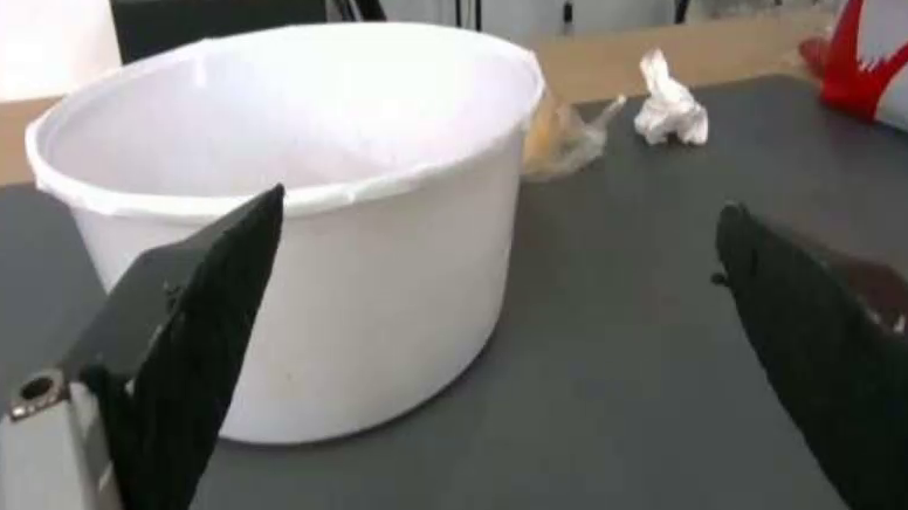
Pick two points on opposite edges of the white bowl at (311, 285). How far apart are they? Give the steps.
True size ≈ 21.4 cm
Edges: (271, 30), (336, 436)
Apparent size = √((336 − 271)² + (436 − 30)²) = 411 px
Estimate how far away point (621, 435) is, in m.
0.23
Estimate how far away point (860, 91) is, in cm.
49.4
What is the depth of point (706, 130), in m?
0.45
